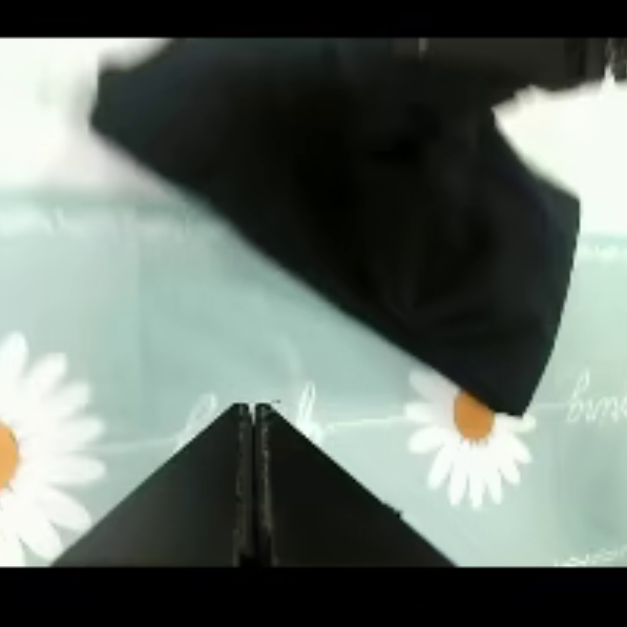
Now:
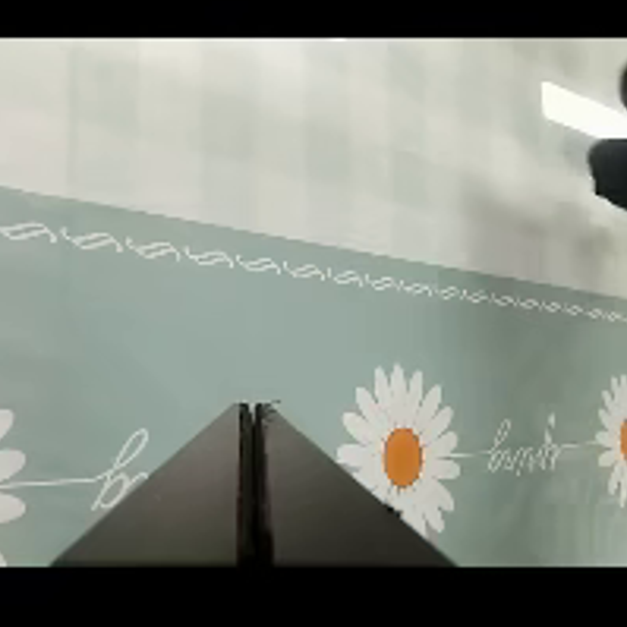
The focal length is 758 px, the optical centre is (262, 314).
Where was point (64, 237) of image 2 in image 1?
[129, 229]
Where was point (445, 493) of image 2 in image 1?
[521, 445]
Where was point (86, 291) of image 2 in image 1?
[152, 276]
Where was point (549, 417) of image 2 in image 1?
out of view
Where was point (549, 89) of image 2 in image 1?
out of view
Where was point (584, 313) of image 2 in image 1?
out of view
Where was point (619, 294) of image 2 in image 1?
out of view
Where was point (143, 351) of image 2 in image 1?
[208, 326]
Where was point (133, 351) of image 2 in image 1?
[199, 327]
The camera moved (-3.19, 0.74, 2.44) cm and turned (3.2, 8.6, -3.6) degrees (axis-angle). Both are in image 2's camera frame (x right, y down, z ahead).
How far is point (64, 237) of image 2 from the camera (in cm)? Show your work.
Match in image 1: (129, 229)
Lens distortion: small
Corrected for the turn = (129, 229) rotated by (-3.2, -8.6, 3.6) degrees = (13, 257)
Disparity in x = 13 - 64 = -51 px
Pixels from centre = 13 - 262 = -249 px
Depth = (focal length · move right - pixels from centre · move ahead) / disparity = (758 · (-3.19) - (-249) · 2.44) / (-51) = (-2418.02 - (-607.56)) / (-51) = -1810.46 / (-51) = 35.5 cm
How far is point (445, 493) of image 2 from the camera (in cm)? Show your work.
Match in image 1: (521, 445)
Lens distortion: small
Corrected for the turn = (521, 445) rotated by (-3.2, -8.6, 3.6) degrees = (392, 495)
Disparity in x = 392 - 445 = -53 px
Pixels from centre = 392 - 262 = 130 px
Depth = (focal length · move right - pixels from centre · move ahead) / disparity = (758 · (-3.19) - 130 · 2.44) / (-53) = (-2418.02 - 317.2) / (-53) = -2735.22 / (-53) = 51.6 cm
